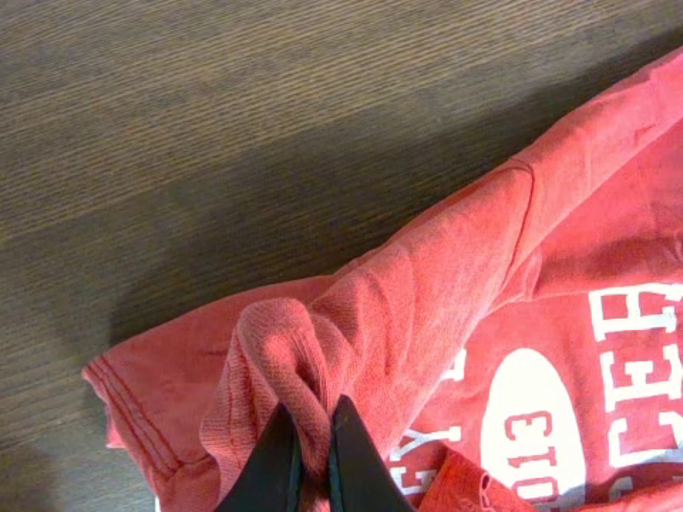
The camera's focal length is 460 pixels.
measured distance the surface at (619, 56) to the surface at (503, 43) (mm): 66
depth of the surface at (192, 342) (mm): 234
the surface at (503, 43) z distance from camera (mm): 252
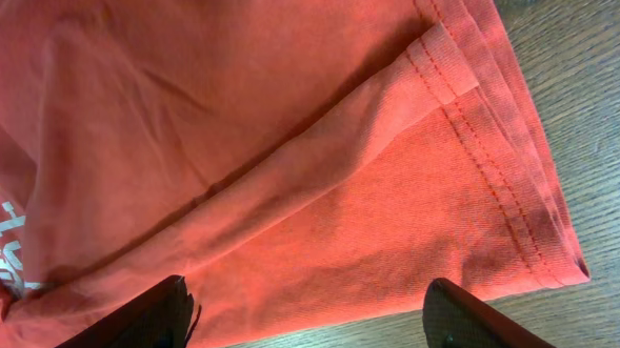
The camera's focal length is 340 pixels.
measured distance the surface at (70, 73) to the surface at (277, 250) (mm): 168
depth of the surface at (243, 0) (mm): 154
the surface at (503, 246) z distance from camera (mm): 143
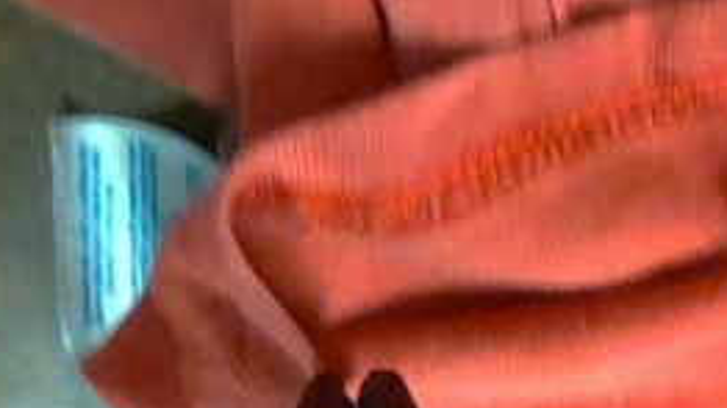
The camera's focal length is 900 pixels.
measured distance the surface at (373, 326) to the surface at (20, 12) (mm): 57
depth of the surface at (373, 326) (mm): 105
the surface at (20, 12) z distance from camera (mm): 108
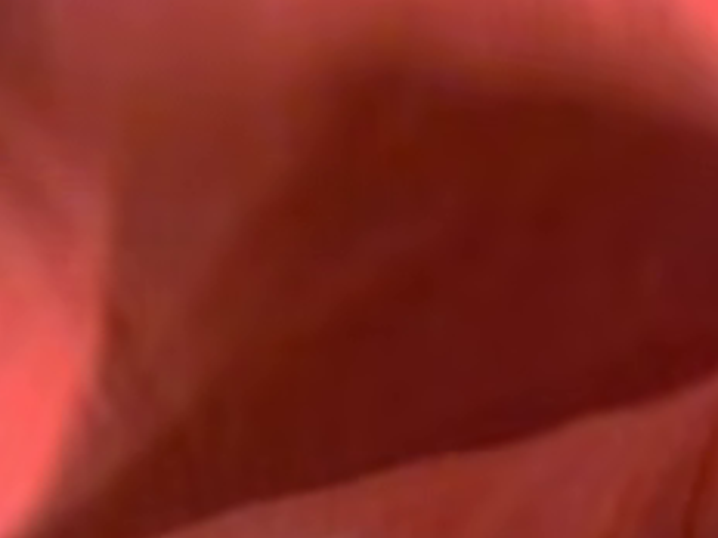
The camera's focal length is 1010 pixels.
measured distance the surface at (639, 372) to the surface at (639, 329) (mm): 7
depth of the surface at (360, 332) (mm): 180
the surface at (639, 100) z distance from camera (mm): 147
